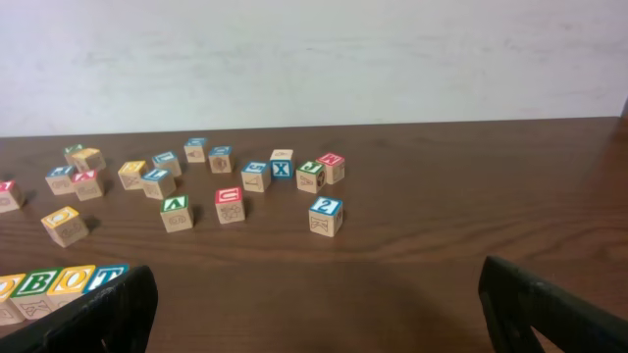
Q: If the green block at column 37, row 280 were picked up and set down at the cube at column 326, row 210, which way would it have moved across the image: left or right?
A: right
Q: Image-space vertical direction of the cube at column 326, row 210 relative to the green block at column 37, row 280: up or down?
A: up
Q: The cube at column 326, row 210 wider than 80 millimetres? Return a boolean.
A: false
